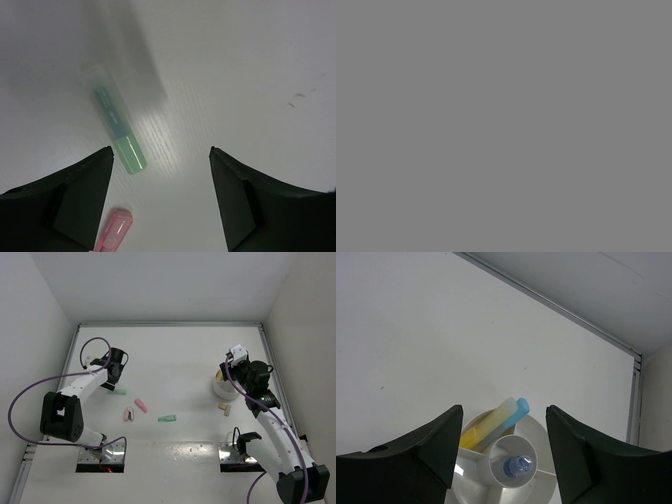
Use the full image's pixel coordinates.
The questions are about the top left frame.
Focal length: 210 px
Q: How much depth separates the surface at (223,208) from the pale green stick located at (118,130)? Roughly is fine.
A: My estimate is 10 centimeters.
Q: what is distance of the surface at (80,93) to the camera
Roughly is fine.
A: Looks like 20 centimeters.
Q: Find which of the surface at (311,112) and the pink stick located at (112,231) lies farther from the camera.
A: The farther one is the surface at (311,112).
